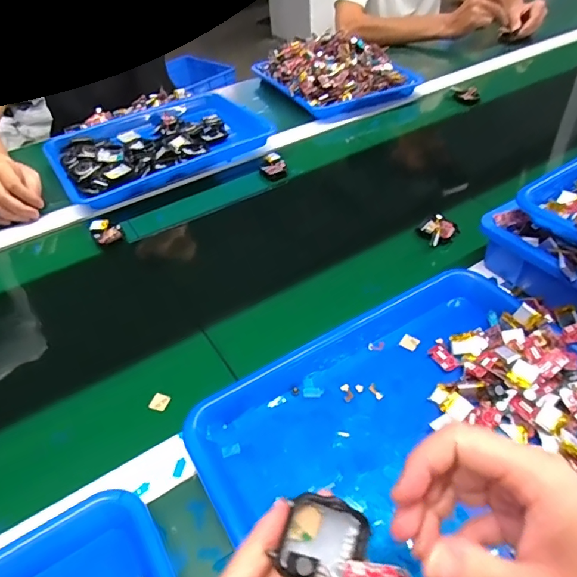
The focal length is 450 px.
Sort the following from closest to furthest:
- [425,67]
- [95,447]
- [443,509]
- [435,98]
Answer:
[443,509], [95,447], [435,98], [425,67]

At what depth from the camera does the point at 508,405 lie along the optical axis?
373mm

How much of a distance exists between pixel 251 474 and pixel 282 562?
15.3 centimetres

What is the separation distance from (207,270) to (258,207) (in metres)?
0.243

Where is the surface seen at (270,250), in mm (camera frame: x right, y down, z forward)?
(-43, -92, 1084)

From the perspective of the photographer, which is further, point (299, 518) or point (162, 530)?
point (162, 530)

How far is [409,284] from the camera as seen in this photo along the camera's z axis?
63.0 cm

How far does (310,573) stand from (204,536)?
157 millimetres

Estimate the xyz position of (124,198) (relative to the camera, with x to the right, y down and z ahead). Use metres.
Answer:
(-0.233, -0.128, 0.646)

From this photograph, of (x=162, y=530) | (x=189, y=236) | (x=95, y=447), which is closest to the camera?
(x=162, y=530)

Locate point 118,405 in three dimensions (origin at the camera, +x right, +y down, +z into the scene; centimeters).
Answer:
(-23.9, 16.4, 63.9)

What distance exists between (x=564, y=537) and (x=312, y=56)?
34.71 inches

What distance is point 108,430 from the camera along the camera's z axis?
0.627 m

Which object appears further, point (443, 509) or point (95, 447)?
point (95, 447)

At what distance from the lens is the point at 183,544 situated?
0.329 meters

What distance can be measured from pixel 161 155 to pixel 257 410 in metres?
0.461

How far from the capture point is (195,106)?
828mm

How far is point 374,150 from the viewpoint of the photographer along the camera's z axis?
1385 millimetres

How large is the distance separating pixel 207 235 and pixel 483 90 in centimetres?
77.5

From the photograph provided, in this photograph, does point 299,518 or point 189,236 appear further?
point 189,236

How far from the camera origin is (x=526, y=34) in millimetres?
989

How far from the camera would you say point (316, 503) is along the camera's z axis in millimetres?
219

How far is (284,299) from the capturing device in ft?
2.333
